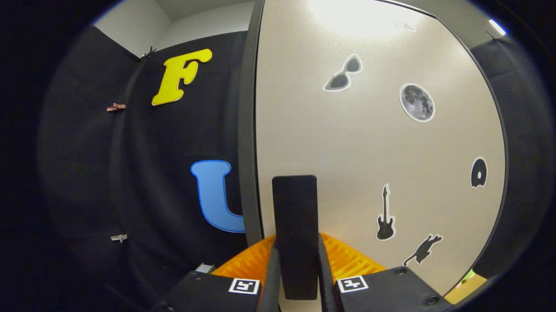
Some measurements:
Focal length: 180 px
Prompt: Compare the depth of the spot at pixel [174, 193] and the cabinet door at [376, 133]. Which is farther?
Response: the spot at pixel [174, 193]

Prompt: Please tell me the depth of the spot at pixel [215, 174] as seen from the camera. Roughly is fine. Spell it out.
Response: fifty-eight centimetres

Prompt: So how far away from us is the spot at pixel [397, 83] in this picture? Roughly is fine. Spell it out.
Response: thirteen centimetres

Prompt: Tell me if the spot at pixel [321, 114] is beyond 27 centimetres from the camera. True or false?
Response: false

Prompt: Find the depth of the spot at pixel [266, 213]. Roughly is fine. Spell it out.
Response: fourteen centimetres

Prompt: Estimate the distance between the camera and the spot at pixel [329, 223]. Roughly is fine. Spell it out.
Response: fourteen centimetres

